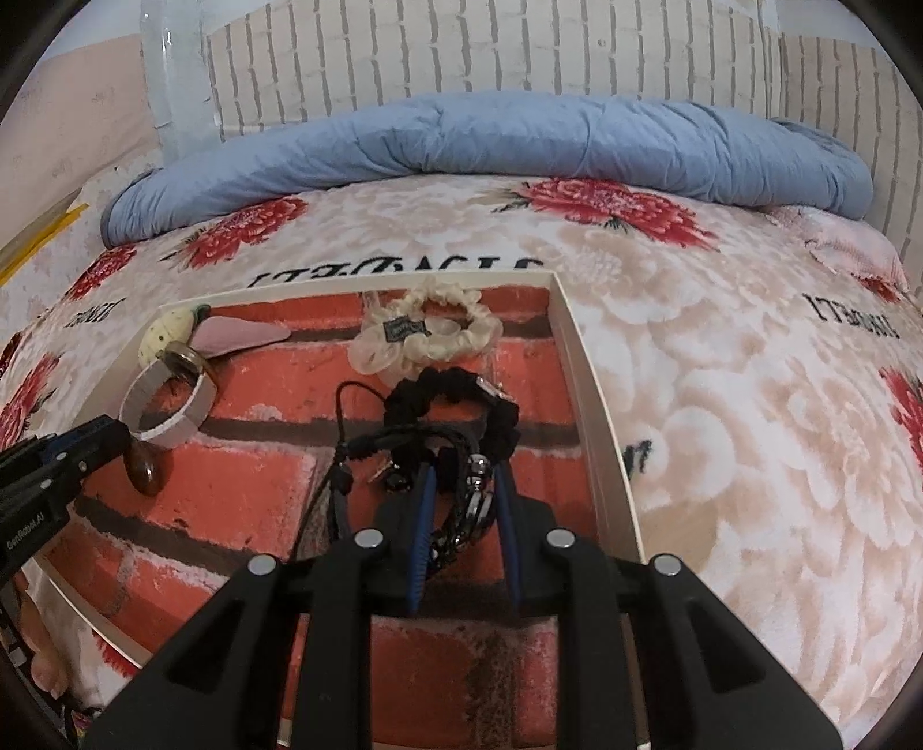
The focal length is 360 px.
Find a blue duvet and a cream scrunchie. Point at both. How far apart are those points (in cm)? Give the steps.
Blue duvet: pixel (687, 149), depth ~ 41.8 cm
Cream scrunchie: pixel (396, 360), depth ~ 18.3 cm
Offset in the image plane ~ 56.1 cm
Depth offset = 41.8 - 18.3 = 23.5 cm
Total distance = sqrt(offset in the image plane**2 + depth offset**2) = sqrt(56.1**2 + 23.5**2) = 60.8 cm
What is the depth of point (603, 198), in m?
0.423
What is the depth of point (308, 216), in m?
0.435
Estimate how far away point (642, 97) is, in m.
0.655
